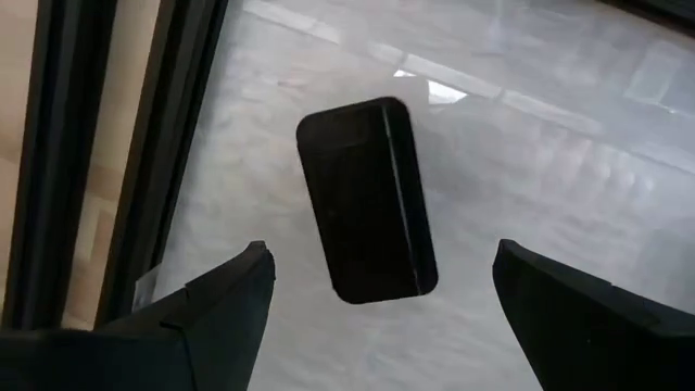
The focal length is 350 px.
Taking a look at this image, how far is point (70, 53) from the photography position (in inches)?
6.29

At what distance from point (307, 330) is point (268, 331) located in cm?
2.4

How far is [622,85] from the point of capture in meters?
0.157

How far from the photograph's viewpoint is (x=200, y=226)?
199 mm

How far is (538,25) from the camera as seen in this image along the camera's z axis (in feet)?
0.508

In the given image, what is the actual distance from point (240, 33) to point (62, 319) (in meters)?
0.198

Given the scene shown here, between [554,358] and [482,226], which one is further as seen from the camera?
[482,226]

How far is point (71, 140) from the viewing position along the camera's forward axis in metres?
0.175

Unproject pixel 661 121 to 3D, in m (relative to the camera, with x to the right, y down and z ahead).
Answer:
(0.142, -0.036, 0.158)

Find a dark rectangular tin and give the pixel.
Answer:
(369, 201)

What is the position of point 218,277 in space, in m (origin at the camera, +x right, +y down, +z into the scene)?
(-0.030, 0.017, 0.079)

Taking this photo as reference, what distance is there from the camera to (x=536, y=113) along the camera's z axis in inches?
6.45

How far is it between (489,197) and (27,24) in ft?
0.776

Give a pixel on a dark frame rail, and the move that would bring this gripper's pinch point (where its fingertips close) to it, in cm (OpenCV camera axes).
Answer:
[65, 163], offset (-15.5, -3.8, 6.8)

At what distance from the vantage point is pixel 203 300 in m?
0.068

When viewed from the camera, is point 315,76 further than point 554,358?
Yes

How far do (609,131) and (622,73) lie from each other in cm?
2.6

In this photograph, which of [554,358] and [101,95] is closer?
[554,358]

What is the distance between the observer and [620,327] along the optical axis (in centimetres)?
6.1
